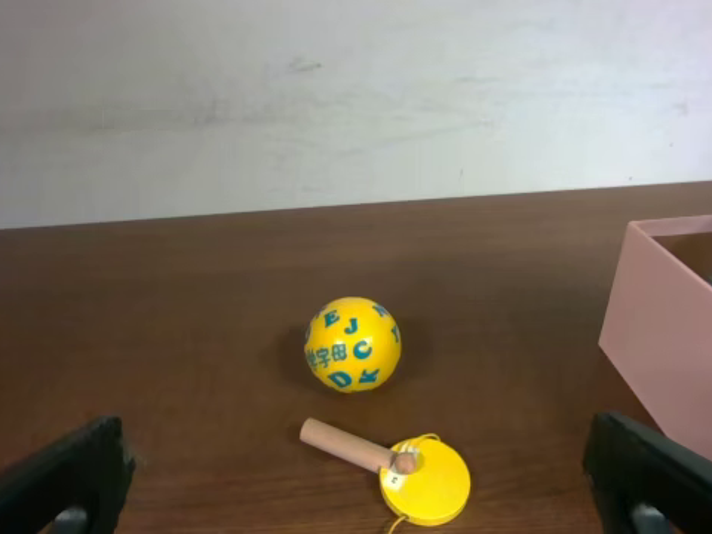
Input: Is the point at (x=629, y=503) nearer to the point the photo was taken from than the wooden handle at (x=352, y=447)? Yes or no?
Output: yes
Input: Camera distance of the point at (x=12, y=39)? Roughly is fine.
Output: 526 mm
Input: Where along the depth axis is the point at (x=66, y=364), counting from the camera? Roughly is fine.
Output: 383 mm
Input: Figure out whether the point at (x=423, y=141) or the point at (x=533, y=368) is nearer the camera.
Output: the point at (x=533, y=368)
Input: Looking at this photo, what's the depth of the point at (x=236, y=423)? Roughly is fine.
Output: 320 mm
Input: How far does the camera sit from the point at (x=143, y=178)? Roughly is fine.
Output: 606 mm
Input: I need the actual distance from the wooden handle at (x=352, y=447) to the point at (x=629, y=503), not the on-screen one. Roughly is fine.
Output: 214 mm
